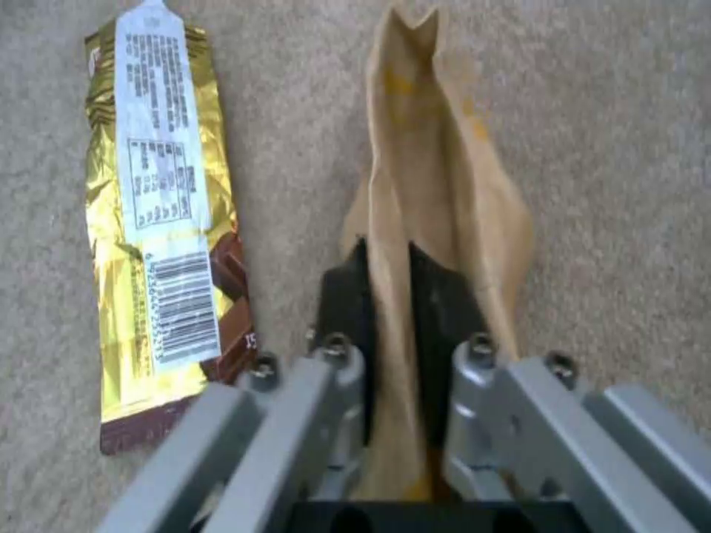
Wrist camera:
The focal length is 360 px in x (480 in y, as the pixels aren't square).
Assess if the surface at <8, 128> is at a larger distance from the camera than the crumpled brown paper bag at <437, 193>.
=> yes
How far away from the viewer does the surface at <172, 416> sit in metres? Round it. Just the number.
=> 0.15
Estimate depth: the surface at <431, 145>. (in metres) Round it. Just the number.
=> 0.16
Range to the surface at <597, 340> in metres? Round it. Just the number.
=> 0.17
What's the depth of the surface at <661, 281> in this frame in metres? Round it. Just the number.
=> 0.17
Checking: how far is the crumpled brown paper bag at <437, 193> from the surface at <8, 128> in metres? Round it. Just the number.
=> 0.27
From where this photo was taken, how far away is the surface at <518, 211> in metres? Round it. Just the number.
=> 0.14
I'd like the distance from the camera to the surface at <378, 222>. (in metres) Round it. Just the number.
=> 0.12
